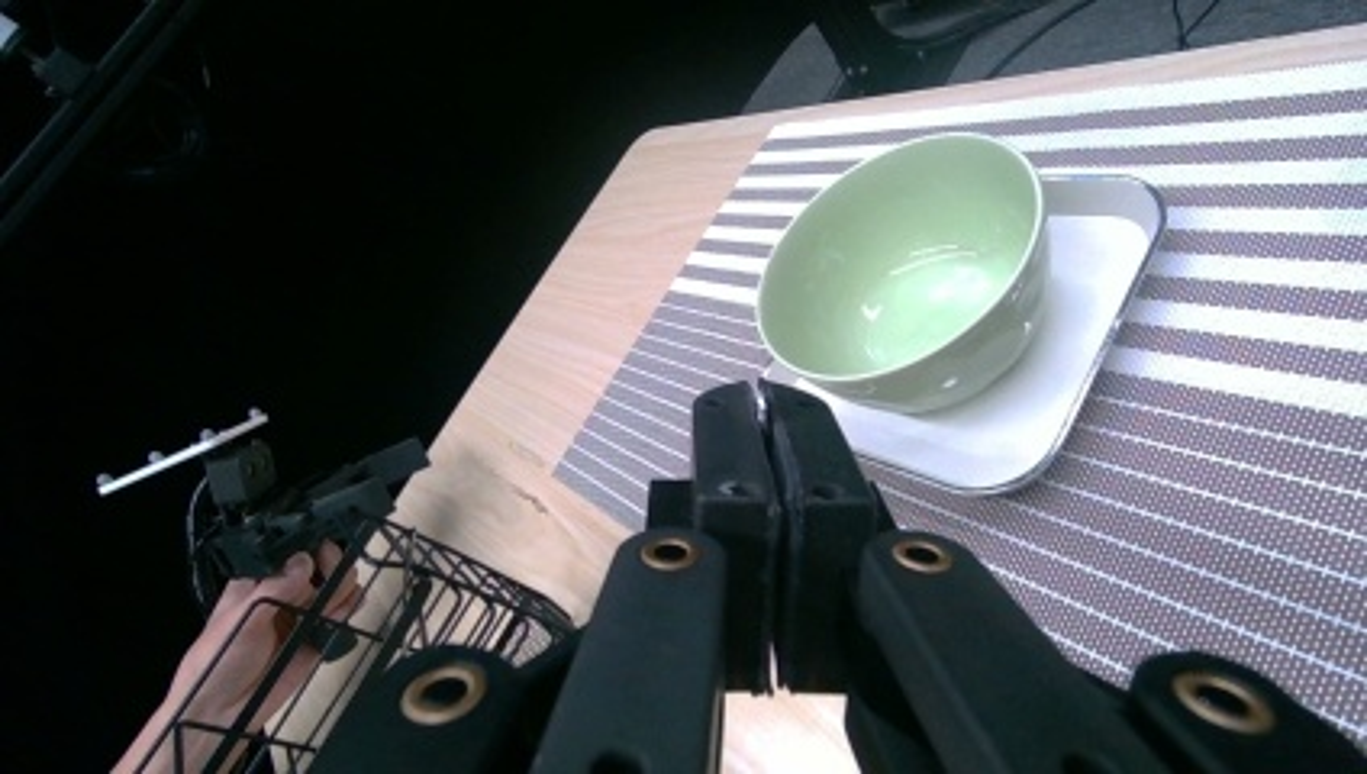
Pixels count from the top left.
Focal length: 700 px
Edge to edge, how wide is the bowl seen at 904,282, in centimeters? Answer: 12
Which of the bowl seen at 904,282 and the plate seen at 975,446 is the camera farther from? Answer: bowl
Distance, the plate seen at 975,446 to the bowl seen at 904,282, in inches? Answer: 4
